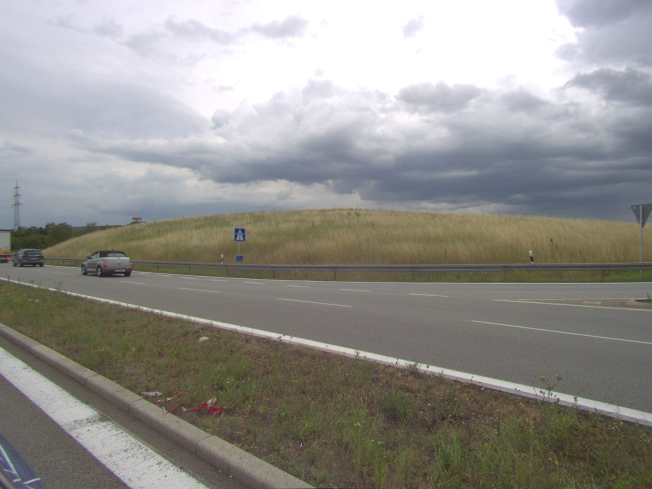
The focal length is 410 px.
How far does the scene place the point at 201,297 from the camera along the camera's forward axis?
1293 centimetres

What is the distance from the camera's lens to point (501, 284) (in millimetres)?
17045

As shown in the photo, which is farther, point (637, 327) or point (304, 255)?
point (304, 255)

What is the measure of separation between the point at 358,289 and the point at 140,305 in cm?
798

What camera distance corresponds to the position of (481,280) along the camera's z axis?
1802 centimetres

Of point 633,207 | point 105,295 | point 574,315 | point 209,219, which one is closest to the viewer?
point 574,315

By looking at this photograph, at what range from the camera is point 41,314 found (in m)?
8.77

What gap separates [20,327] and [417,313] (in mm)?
7766

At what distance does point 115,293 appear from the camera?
14.0 meters

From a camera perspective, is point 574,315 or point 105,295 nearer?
point 574,315

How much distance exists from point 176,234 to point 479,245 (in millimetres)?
37683

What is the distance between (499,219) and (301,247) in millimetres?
22969

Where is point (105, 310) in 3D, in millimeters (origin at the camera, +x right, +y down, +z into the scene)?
(-4986, 1457, 9127)

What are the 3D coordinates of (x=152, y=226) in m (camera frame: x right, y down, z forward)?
(-26.56, -2.66, 61.68)

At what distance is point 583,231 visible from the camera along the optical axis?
29975mm

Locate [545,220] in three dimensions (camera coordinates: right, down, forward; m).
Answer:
(20.41, -2.14, 38.05)

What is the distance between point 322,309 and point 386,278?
9.99 meters

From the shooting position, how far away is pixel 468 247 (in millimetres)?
25341

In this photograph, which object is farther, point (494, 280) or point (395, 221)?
point (395, 221)

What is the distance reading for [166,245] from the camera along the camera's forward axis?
4210cm

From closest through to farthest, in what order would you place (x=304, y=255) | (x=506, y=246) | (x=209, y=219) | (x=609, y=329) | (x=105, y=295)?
(x=609, y=329) < (x=105, y=295) < (x=506, y=246) < (x=304, y=255) < (x=209, y=219)

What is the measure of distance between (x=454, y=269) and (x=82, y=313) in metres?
14.6

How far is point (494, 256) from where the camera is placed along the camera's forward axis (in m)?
23.5
